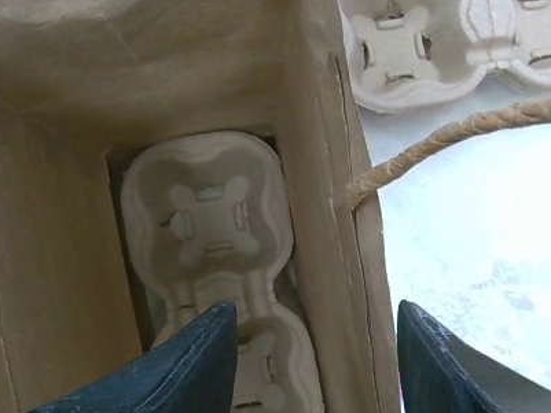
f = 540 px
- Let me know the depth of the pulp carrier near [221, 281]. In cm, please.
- 36.2 centimeters
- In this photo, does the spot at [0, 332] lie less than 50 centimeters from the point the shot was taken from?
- Yes
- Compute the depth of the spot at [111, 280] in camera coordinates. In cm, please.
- 34.3 centimeters
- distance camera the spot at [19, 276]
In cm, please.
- 24.0 centimeters
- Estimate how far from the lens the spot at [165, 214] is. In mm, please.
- 373 millimeters
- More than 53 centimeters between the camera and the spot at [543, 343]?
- No
